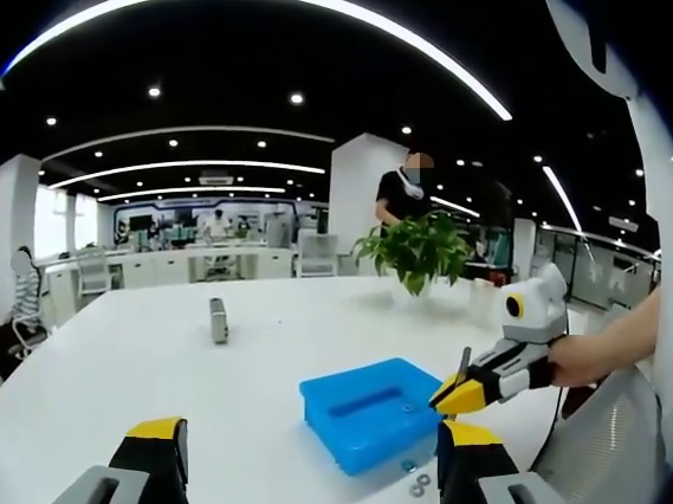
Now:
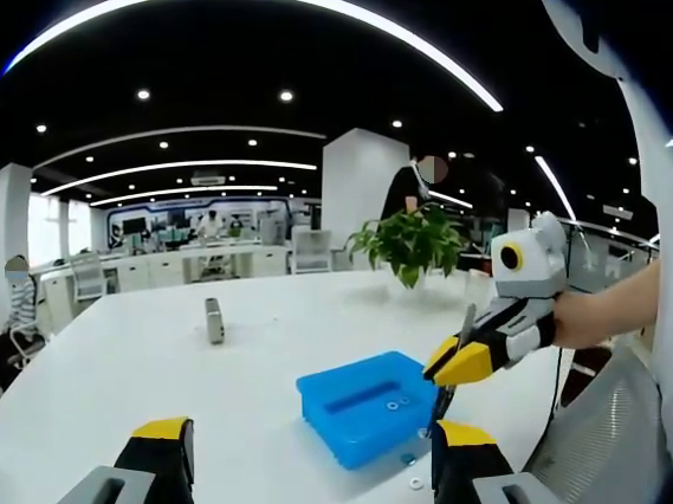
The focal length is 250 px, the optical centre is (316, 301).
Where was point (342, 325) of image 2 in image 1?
[346, 330]
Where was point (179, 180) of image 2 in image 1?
[187, 179]
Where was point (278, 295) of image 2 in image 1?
[283, 297]
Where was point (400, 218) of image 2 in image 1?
[407, 225]
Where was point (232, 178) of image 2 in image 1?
[240, 178]
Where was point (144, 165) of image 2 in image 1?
[153, 162]
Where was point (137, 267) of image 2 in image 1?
[142, 264]
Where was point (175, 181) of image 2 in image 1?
[183, 180]
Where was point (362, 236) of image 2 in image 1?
[369, 241]
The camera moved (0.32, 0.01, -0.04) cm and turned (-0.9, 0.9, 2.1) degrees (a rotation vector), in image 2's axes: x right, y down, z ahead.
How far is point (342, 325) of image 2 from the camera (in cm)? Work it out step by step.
Same point in image 1: (346, 330)
Lens distortion: small
Corrected for the turn = (346, 330) rotated by (0.9, -0.9, -2.1) degrees = (343, 325)
Shift in x = 343 − 342 = 1 px, too small to triangulate
Depth ≈ 59.1 cm
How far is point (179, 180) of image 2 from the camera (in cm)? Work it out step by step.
Same point in image 1: (187, 179)
Lens distortion: too large to triangulate
Depth ≈ 445.9 cm
